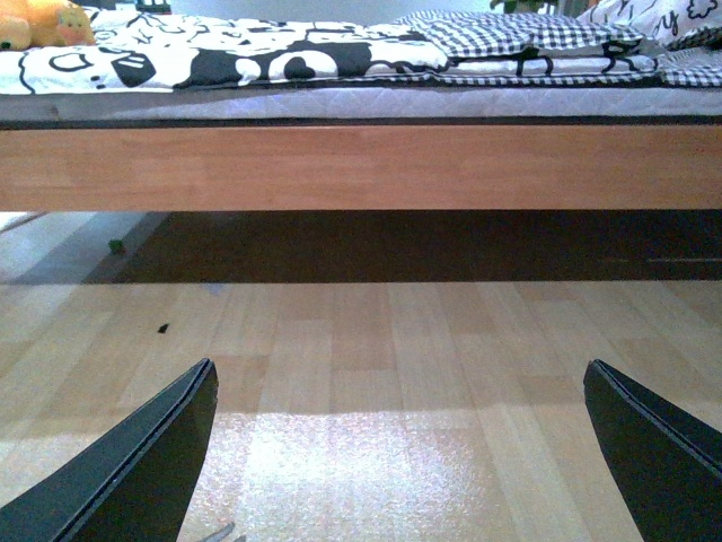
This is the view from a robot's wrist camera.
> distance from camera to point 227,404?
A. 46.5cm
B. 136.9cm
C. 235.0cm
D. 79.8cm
D
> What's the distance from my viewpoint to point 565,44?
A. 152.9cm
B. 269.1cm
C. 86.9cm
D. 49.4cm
C
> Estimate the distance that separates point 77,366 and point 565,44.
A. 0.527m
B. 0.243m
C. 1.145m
C
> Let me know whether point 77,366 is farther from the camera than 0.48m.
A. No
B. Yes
B
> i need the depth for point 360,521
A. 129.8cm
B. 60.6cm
B
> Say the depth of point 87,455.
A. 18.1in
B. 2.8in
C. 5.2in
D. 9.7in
B
